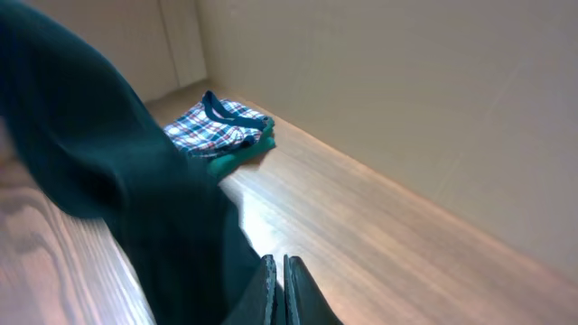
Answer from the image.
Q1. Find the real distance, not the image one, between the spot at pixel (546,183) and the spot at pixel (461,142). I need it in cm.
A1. 13.5 cm

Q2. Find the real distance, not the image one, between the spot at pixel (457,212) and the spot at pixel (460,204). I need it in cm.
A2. 2.3 cm

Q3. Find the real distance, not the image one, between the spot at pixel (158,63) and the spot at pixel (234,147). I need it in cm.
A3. 41.8 cm

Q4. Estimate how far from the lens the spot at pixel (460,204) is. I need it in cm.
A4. 58.2 cm

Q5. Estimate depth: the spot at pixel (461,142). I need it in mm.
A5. 517 mm

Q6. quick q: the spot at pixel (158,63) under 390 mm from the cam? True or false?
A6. false

